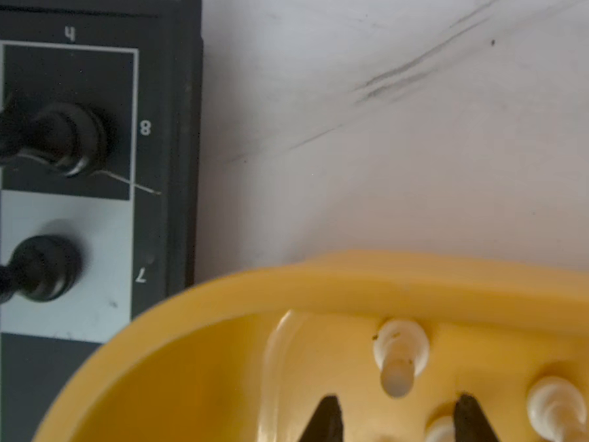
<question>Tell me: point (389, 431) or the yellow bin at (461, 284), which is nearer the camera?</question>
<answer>The yellow bin at (461, 284), by the look of it.</answer>
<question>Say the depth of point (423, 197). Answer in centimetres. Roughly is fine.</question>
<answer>I'd say 12 cm.</answer>
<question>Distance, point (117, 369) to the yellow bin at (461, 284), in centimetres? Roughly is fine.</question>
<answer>roughly 5 cm</answer>
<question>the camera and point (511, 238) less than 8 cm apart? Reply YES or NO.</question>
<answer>NO</answer>
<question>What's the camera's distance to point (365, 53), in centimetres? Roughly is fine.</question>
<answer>It's 12 cm away.</answer>
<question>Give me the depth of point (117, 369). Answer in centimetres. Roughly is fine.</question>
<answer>8 cm or so.</answer>
